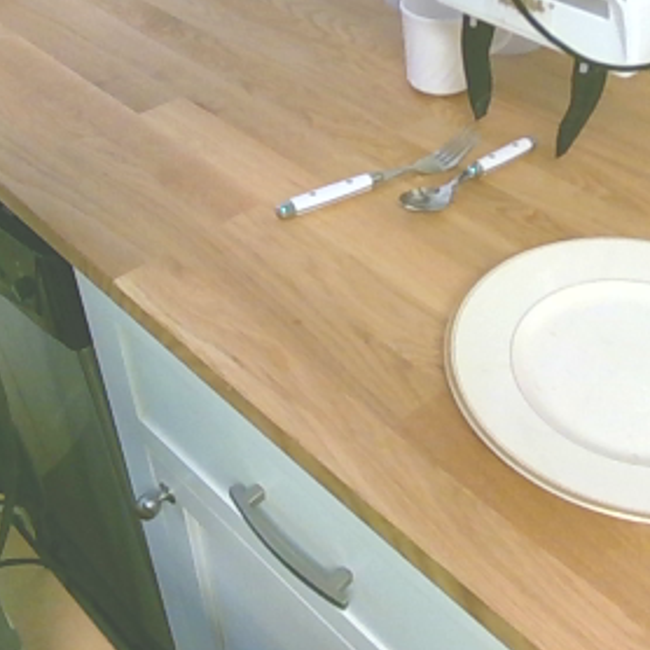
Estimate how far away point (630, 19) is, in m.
0.640
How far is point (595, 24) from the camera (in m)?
0.667
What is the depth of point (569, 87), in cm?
71.8
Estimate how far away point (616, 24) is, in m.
0.655
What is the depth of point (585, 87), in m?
0.708
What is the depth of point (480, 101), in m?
0.793
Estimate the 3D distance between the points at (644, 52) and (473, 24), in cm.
15.5
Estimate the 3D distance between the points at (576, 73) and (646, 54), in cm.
6.1
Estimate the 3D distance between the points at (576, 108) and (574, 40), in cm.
5.9
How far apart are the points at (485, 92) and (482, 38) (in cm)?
5.3
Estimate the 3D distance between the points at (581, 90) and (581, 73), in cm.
1.4
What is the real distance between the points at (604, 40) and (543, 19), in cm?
5.3
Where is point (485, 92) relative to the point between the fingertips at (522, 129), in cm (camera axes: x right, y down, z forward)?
-3.2, -3.3, 0.5
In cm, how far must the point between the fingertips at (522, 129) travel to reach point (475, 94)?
5.0
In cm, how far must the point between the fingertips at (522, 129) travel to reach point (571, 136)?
5.3
